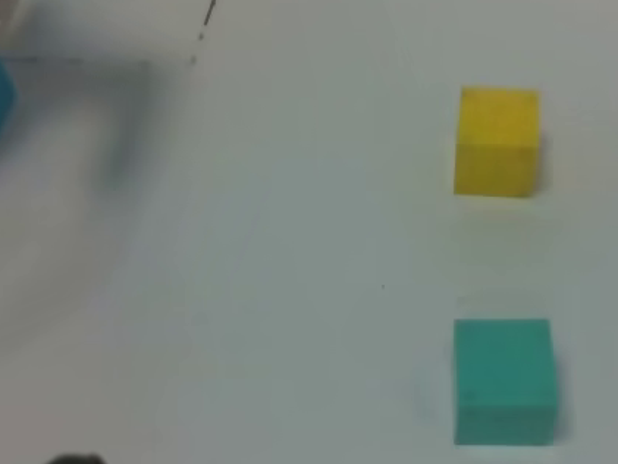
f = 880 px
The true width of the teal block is forty-two millimetres.
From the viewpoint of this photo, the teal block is three hundred fifty-nine millimetres away.
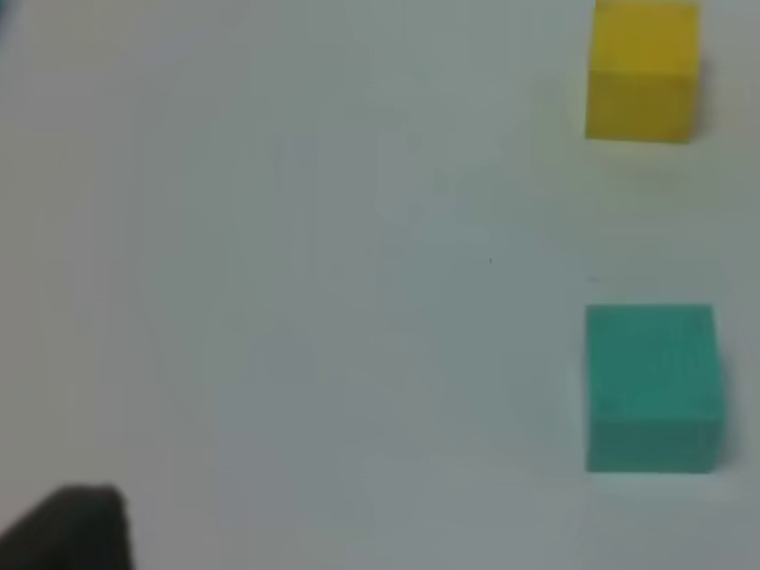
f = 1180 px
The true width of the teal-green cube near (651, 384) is forty-three millimetres.
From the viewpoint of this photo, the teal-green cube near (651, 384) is three hundred sixty millimetres away.
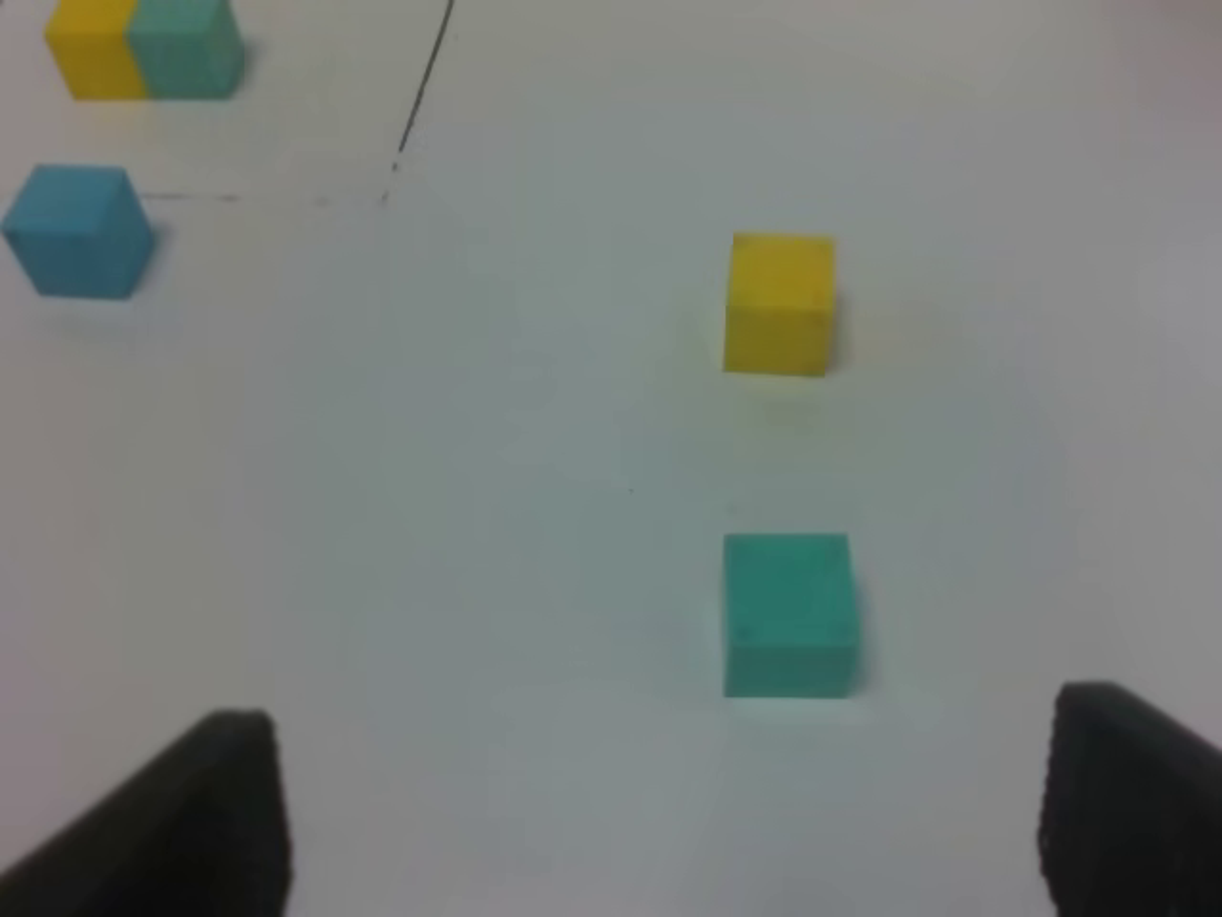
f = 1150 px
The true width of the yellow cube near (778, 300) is forty millimetres.
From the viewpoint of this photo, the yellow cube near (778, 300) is four hundred thirty-nine millimetres away.
